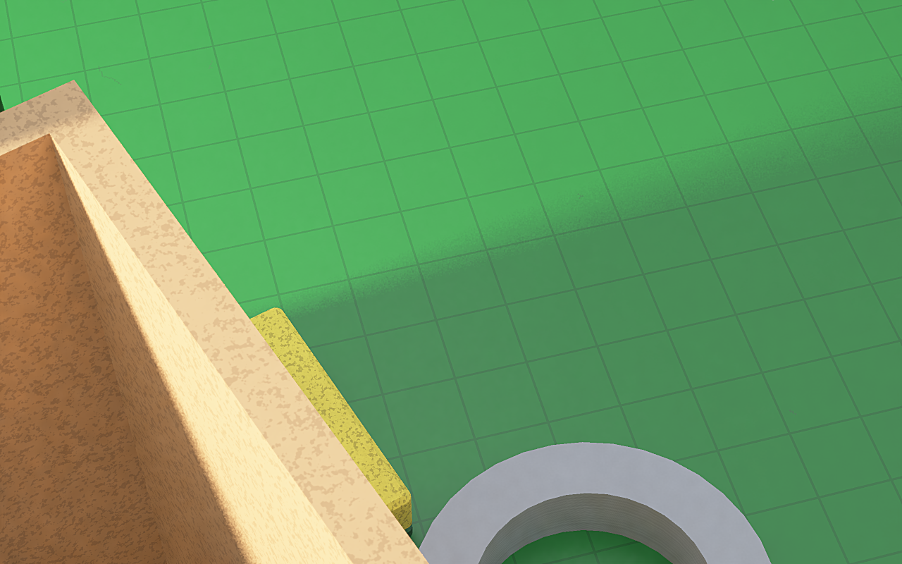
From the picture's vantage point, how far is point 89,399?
1.608ft

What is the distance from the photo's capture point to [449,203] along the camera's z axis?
684 millimetres

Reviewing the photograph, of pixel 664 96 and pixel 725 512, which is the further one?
pixel 664 96

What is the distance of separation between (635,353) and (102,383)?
222 mm

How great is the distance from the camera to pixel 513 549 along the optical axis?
1.939 feet

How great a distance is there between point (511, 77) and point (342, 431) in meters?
0.196

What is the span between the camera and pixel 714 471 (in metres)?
0.612

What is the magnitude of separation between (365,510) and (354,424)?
0.243 meters

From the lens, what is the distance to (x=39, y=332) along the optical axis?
45.8 centimetres

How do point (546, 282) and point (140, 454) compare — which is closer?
point (140, 454)

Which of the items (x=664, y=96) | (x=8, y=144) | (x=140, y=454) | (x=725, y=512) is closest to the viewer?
(x=8, y=144)

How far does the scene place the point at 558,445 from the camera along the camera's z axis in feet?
1.936

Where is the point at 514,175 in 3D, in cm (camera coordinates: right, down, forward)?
(2.4, -4.1, 69.2)

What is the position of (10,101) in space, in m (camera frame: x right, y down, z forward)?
(-0.176, -0.072, 0.718)

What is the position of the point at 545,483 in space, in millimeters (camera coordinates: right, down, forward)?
(31, 65, 581)

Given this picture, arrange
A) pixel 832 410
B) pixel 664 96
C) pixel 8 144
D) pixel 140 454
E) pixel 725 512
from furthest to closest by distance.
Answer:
pixel 664 96
pixel 832 410
pixel 725 512
pixel 140 454
pixel 8 144

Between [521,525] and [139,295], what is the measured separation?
0.212 m

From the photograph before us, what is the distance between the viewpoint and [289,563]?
0.398 metres

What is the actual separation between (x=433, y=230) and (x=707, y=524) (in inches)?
6.58

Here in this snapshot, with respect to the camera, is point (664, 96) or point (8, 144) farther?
point (664, 96)

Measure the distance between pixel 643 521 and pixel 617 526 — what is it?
1.2 centimetres

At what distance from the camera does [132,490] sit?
0.533 metres

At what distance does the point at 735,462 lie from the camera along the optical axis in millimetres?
614
